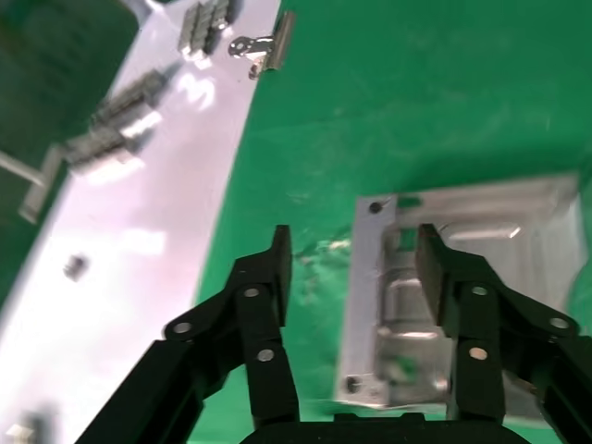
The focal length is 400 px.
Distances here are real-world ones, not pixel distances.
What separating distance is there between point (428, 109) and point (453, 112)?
1.7cm

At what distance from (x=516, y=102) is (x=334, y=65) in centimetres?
14.6

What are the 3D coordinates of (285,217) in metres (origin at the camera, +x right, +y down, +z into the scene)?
(-0.007, -0.003, 0.281)

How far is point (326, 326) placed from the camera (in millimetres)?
233

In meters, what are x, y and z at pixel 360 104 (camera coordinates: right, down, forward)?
(0.048, -0.086, 0.294)

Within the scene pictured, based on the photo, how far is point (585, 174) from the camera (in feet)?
0.66

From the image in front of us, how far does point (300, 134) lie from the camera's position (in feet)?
1.01

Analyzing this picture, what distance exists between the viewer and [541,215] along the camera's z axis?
0.613ft

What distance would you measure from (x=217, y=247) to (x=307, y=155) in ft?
0.31

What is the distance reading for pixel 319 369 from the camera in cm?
22.4

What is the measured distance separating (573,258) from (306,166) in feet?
0.58

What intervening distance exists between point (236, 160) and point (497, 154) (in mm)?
194

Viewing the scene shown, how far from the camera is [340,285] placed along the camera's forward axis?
0.24 meters

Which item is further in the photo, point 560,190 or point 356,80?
point 356,80

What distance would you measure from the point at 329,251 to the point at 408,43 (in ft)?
0.56

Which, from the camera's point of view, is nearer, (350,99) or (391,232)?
(391,232)

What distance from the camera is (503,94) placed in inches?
9.56

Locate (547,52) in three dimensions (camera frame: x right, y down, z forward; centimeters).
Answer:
(15.8, -10.7, 24.1)

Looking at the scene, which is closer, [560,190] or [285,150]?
[560,190]

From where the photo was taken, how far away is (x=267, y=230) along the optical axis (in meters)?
0.28

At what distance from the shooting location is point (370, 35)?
1.050 ft
